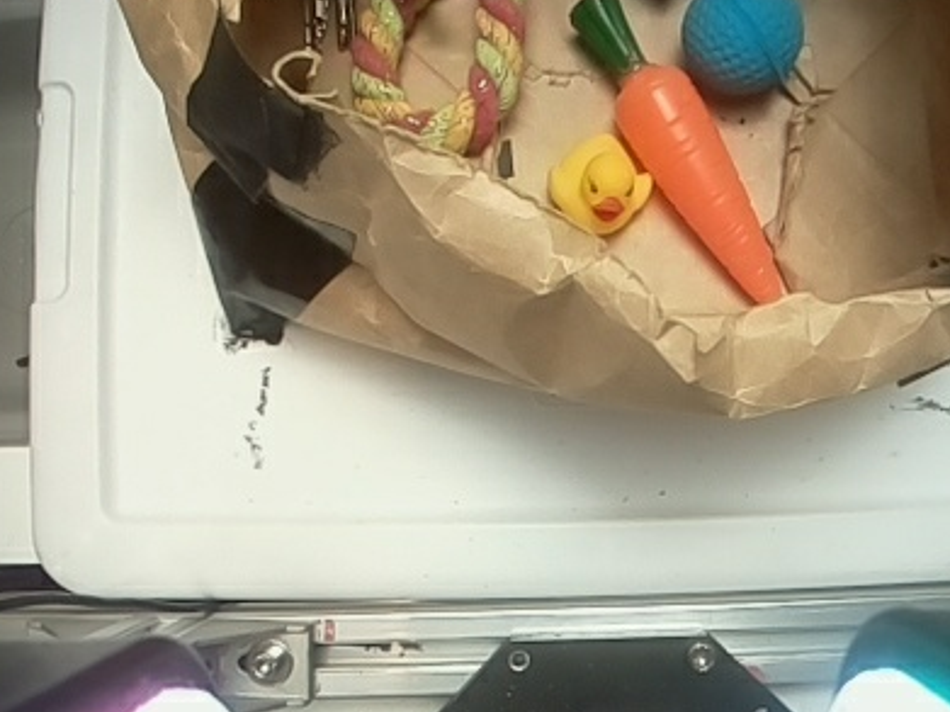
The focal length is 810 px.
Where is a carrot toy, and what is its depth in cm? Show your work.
Pixel: (700, 181)
Opposite edges: (645, 169), (716, 127)
Size in pixels = √((716 − 645)² + (169 − 127)²) = 82 px
Real size ≈ 2.7 cm
Depth = focal length × real size / size in pixels = 810 × 2.7 / 82 = 26.7 cm
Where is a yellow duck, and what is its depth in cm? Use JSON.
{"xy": [603, 183], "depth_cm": 26.1}
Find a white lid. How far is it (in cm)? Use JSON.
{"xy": [596, 489], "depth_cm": 28.0}
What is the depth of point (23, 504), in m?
0.287
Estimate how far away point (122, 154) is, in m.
0.289
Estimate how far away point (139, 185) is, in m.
0.289
